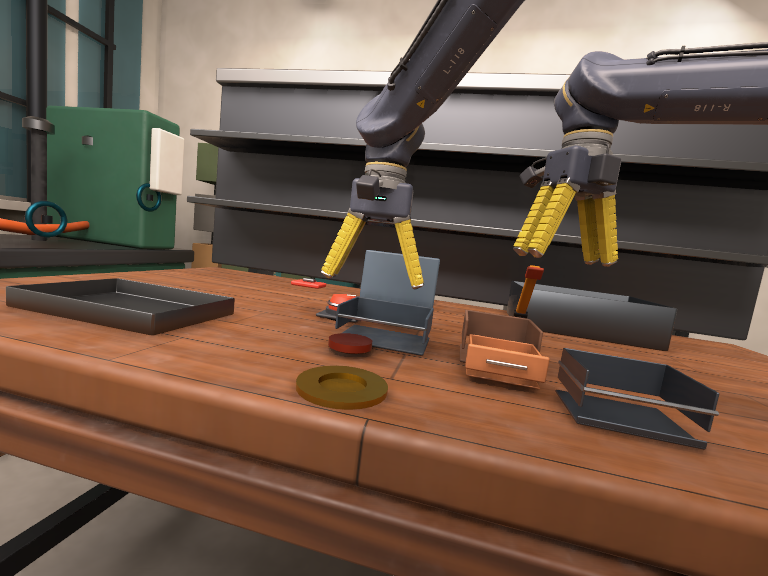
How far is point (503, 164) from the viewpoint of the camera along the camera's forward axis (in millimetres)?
1223

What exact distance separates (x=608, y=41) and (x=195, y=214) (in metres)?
3.84

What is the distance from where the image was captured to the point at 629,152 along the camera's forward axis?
122.6 centimetres

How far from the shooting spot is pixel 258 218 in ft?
5.10

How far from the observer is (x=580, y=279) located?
51.09 inches

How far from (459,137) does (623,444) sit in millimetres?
1214

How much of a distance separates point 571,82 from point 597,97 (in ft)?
0.15

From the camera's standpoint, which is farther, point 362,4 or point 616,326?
point 362,4

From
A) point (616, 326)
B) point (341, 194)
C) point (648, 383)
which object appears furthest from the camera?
point (341, 194)

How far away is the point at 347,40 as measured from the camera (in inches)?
132.63

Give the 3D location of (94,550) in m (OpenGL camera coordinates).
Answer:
(-0.887, -0.804, -1.085)

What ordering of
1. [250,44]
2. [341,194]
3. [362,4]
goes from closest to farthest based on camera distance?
1. [341,194]
2. [362,4]
3. [250,44]

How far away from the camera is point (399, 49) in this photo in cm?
327.3

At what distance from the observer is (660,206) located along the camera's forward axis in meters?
1.22

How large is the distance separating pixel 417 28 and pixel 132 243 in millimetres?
2990

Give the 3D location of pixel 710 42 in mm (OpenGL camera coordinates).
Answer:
(2548, 1916, -2763)

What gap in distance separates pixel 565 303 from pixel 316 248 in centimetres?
98.4

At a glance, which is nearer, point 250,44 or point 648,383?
point 648,383

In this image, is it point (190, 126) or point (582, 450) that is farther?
point (190, 126)

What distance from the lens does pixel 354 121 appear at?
4.669 feet

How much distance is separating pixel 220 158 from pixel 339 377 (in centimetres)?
146.3

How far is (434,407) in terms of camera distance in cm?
41.2

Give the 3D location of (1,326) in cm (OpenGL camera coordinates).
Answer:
(-54.5, -5.5, -50.5)
